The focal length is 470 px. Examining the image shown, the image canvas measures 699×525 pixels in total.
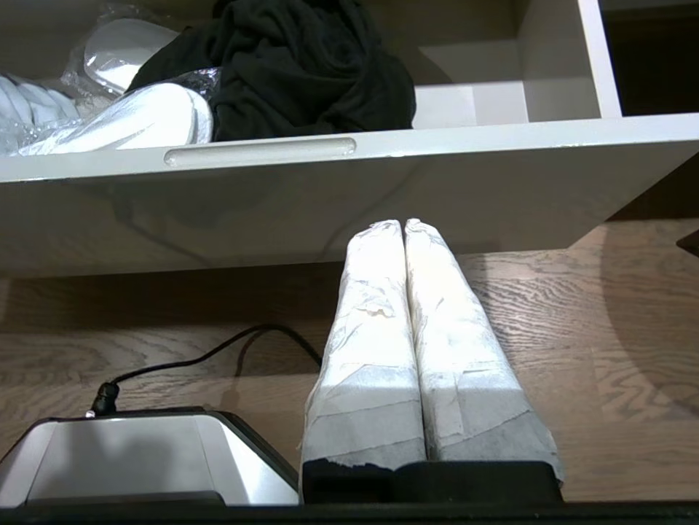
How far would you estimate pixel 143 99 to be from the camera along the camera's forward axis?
440 mm

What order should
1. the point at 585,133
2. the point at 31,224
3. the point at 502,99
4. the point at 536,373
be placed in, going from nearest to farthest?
the point at 585,133 → the point at 31,224 → the point at 502,99 → the point at 536,373

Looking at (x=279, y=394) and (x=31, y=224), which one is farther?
(x=279, y=394)

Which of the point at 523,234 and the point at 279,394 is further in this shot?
the point at 279,394

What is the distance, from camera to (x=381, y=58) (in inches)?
15.66

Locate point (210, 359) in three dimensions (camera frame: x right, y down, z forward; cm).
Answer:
(-25.5, 17.8, 86.4)

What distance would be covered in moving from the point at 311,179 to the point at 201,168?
7.0cm

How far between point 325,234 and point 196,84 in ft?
0.613

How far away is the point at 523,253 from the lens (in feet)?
2.793

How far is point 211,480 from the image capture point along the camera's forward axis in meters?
0.569

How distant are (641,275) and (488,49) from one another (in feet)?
1.766

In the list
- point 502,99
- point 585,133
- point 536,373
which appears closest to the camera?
point 585,133

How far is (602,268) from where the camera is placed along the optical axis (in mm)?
830

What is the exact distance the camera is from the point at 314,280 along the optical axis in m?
0.885

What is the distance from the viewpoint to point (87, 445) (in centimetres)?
59.2

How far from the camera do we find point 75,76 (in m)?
0.554

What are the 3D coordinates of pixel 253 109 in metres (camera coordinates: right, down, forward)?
(-0.084, -0.133, 0.412)

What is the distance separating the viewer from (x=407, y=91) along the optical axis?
0.415 metres

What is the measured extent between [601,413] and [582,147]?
2.147 ft

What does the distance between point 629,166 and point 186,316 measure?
0.779 meters

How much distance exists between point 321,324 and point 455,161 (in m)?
0.606

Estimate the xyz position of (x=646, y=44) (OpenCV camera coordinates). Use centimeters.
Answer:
(60.7, -44.5, 93.3)

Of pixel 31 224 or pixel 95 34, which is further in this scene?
pixel 95 34
